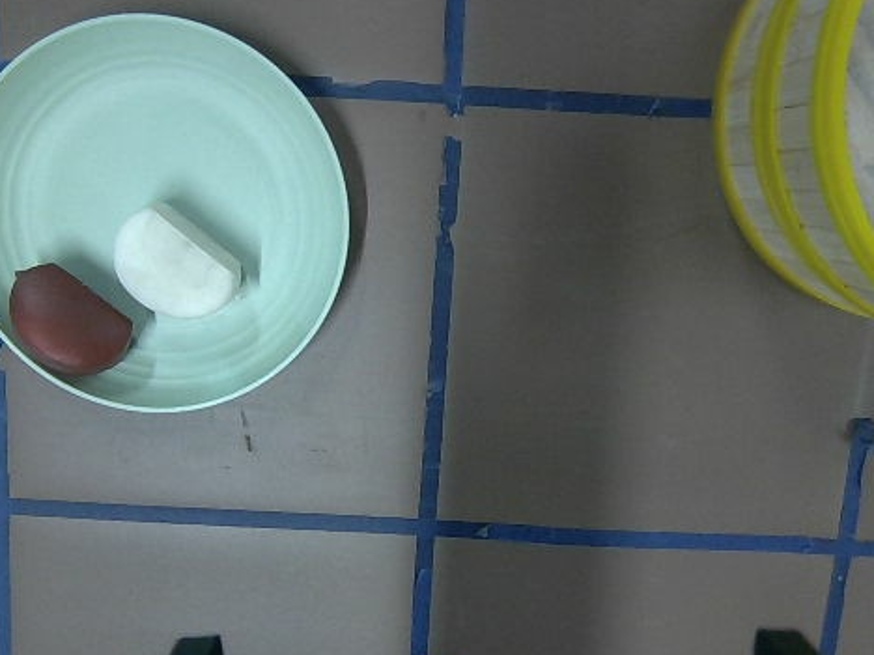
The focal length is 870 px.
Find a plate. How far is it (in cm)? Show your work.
Position in the image: (148, 105)
Edge pixels: (151, 15), (151, 411)
Size in the image = 411 - 15 = 396 px
True size: about 19.7 cm
Distance from the camera = focal length * true size / size in the image = 870 * 19.7 / 396 = 43.3 cm
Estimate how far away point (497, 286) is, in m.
0.468
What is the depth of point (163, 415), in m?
0.480
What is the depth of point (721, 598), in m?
0.500
